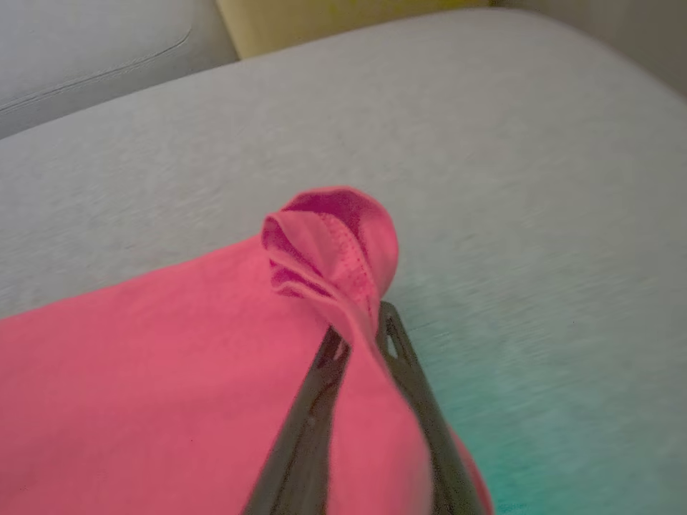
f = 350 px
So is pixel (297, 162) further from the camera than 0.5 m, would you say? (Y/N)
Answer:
N
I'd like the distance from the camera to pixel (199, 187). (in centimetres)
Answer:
20.1 cm
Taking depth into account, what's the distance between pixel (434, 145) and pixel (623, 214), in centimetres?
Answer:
10.4 cm
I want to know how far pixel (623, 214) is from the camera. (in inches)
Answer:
6.6 in
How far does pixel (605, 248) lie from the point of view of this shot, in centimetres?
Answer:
15.7 cm
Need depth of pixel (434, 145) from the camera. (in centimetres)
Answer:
20.7 cm
